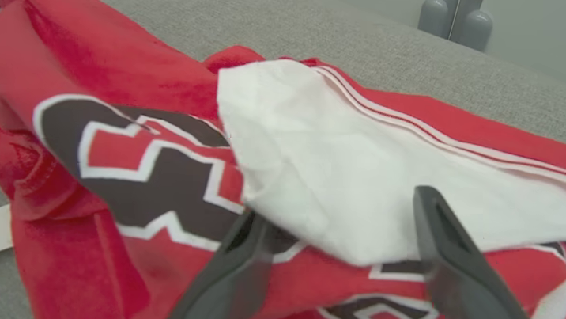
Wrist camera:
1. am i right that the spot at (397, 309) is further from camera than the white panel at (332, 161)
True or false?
False
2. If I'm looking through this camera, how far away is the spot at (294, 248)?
The spot at (294, 248) appears at a camera distance of 3.9 inches.
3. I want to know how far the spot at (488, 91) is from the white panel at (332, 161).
The distance from the spot at (488, 91) to the white panel at (332, 161) is 6.6 inches.
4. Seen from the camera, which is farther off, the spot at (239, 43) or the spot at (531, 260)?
Between the spot at (239, 43) and the spot at (531, 260), the object deeper in the scene is the spot at (239, 43).
